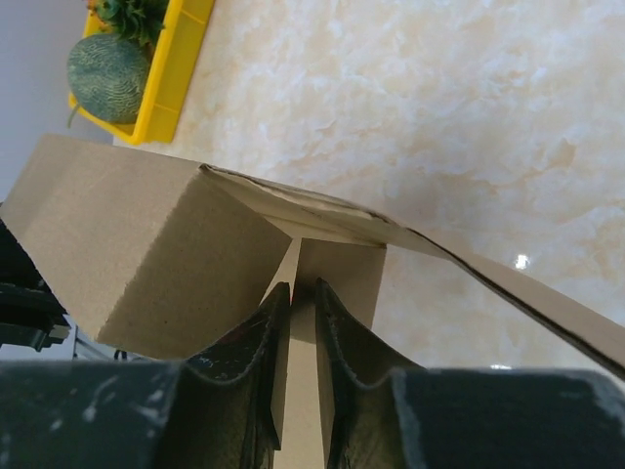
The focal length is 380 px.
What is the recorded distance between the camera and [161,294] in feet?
0.31

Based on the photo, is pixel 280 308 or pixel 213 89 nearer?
pixel 280 308

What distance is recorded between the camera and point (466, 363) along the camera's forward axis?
1.011 feet

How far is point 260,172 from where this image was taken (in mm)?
455

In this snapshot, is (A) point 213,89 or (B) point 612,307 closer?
(B) point 612,307

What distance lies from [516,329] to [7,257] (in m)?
0.33

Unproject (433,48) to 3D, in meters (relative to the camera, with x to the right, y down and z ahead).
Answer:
(0.107, -0.168, 0.338)

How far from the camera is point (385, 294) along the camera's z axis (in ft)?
1.16

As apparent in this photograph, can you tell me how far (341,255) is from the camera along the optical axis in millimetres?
160

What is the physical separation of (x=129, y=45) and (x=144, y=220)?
52.0cm

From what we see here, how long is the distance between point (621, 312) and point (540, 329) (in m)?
0.05

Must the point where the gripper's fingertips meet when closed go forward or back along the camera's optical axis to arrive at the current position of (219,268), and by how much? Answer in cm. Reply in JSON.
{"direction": "back", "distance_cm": 4.3}

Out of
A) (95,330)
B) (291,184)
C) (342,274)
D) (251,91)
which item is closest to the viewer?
(95,330)

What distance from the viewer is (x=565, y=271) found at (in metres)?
0.27

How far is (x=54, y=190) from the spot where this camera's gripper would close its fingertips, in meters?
0.11

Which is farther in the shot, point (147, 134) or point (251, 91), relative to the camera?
point (147, 134)

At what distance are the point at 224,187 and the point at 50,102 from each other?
2.296 ft

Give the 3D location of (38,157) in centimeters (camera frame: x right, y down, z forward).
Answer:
(-14.5, -4.2, 20.0)

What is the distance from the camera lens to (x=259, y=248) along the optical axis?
4.66 inches

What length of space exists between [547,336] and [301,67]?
0.35m

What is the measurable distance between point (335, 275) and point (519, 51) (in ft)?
0.85

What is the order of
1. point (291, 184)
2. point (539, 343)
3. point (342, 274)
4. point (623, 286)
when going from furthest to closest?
point (291, 184)
point (539, 343)
point (623, 286)
point (342, 274)

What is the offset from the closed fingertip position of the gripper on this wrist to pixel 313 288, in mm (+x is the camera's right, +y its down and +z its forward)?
(4, 0, 5)

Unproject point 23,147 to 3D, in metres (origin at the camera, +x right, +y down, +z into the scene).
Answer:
(-0.465, -0.146, 0.609)

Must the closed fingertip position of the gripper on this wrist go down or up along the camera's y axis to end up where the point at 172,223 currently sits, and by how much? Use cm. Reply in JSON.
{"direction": "up", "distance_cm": 2.4}

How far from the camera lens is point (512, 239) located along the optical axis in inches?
11.54

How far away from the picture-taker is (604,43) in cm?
26.6
